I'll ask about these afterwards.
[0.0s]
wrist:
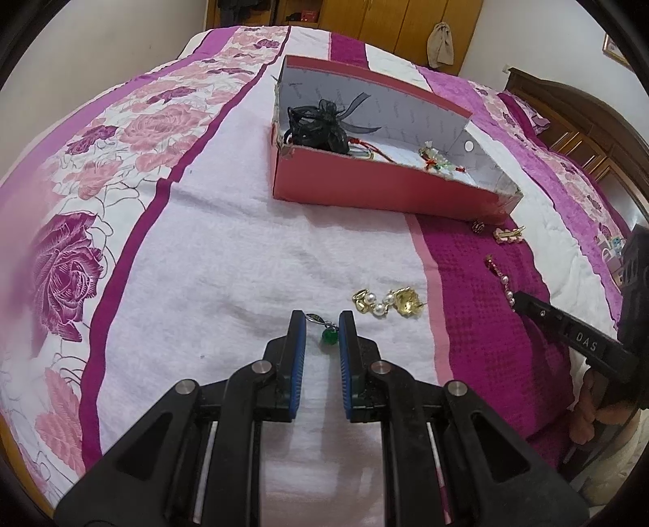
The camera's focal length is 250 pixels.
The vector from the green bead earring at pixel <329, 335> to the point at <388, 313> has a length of 41 millimetres.
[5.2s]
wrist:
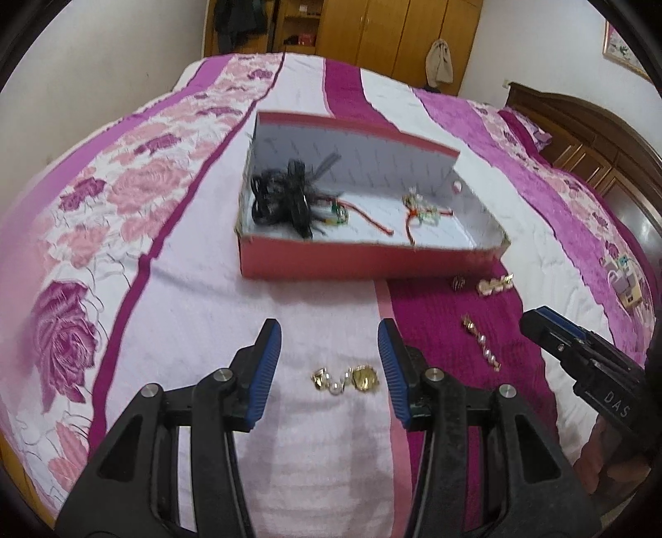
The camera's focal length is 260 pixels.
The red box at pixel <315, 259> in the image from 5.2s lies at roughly 177 millimetres from the camera.
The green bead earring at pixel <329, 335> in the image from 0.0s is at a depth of 122 millimetres.
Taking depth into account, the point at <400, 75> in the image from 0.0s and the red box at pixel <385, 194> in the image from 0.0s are 1021 millimetres apart.
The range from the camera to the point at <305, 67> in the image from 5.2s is 890 millimetres.
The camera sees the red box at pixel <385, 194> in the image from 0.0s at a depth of 179 millimetres.
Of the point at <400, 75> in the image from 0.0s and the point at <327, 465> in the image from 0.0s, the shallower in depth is the point at <327, 465> in the image from 0.0s.
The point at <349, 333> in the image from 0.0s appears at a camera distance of 103 millimetres.
